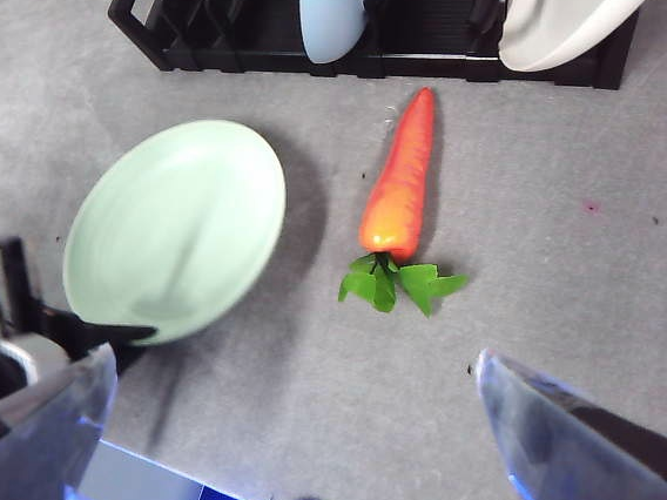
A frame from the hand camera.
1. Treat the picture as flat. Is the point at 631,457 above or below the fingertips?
below
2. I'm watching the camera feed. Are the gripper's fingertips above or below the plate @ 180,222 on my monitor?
below
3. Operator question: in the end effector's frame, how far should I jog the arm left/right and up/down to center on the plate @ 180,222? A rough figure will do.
10cm to the left, then 6cm down
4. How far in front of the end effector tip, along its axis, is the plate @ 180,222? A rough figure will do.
roughly 31cm
